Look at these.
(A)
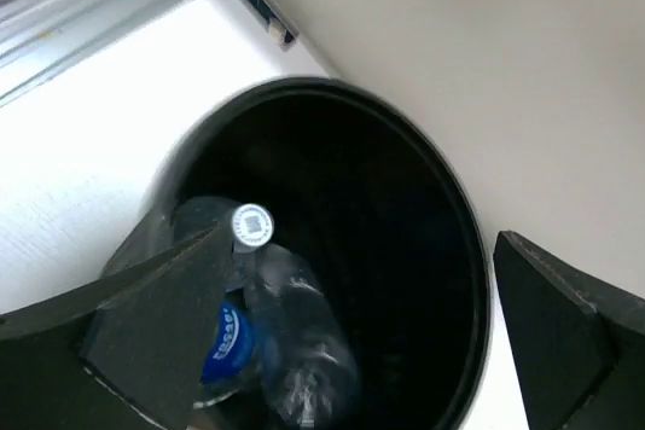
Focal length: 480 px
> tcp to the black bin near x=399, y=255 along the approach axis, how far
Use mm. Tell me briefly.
Close to 124 millimeters.
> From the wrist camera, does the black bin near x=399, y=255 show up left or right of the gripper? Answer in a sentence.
It's right for the black bin near x=399, y=255.
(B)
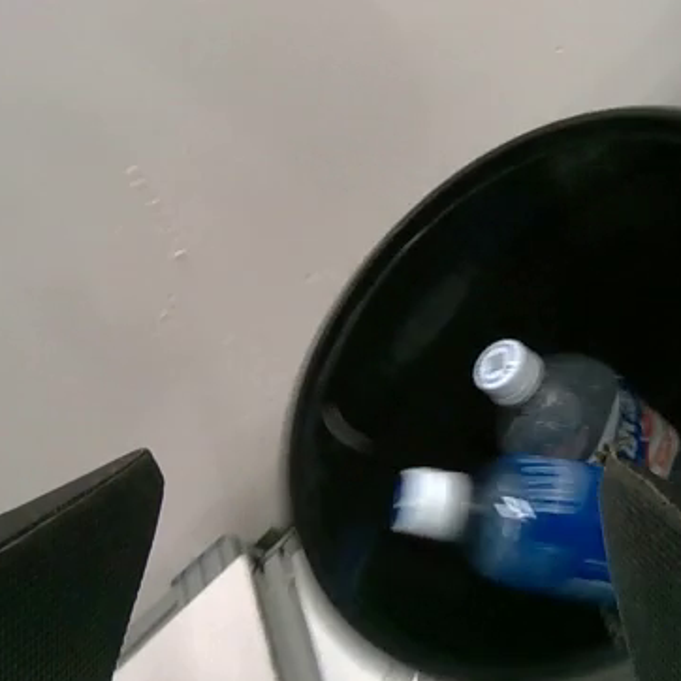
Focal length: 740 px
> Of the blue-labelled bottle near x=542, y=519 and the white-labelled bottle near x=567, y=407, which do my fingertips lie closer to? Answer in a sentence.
The answer is the blue-labelled bottle.
